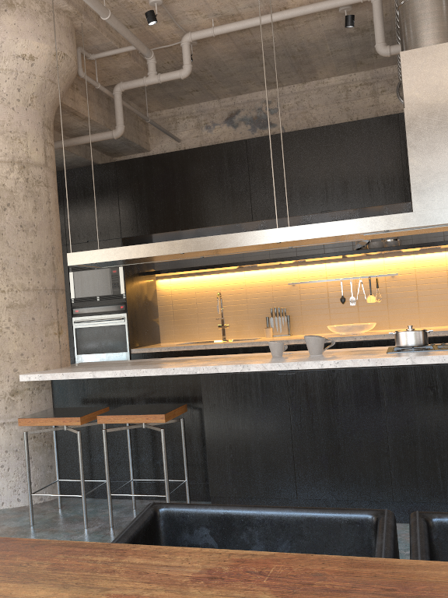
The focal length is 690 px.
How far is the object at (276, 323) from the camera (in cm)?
780.7
